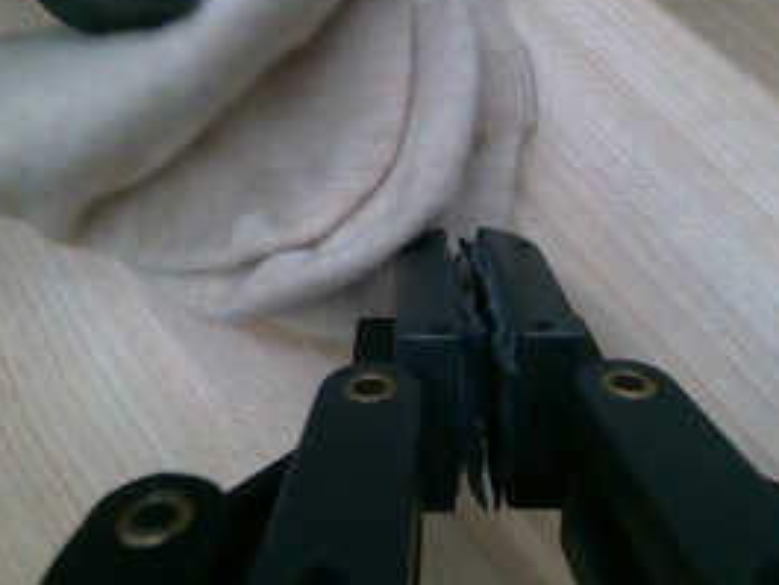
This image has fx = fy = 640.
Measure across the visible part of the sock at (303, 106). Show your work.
Physical size ≈ 9.4 cm
Edge pixels: (55, 240), (503, 0)
Size in pixels = √((503 - 55)² + (240 - 0)²) = 508 px
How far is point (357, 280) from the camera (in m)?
0.099
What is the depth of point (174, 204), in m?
0.096
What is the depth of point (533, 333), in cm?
6.5
